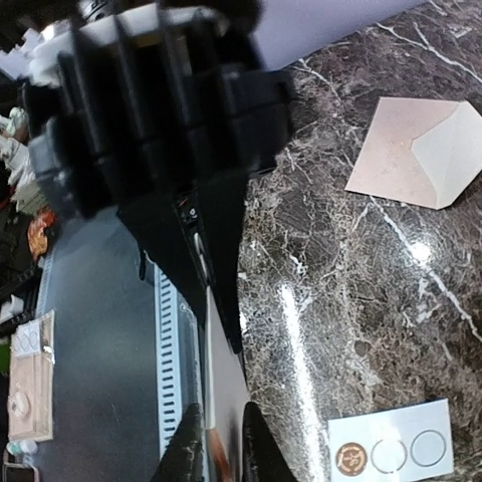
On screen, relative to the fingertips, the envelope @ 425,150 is higher.
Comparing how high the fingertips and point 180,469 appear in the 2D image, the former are higher.
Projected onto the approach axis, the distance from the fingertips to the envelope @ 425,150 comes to 292 millimetres.
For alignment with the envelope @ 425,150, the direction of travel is right.
